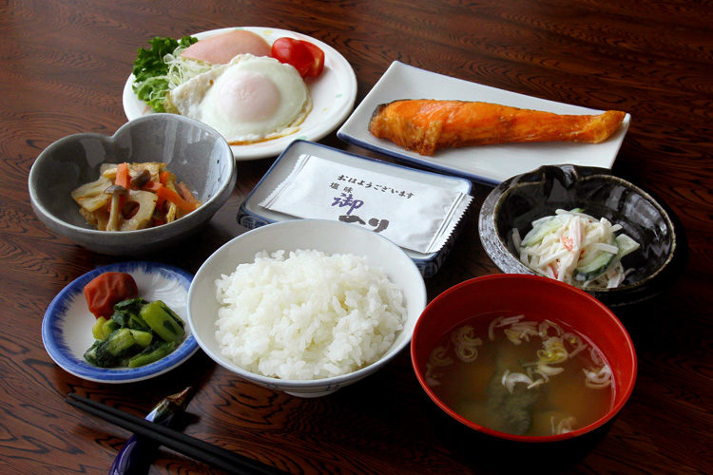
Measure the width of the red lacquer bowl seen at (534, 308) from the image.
0.104 m
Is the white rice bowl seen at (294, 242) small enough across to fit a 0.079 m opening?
nope
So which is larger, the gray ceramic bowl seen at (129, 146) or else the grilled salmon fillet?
the grilled salmon fillet
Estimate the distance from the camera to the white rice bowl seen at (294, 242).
0.527 m
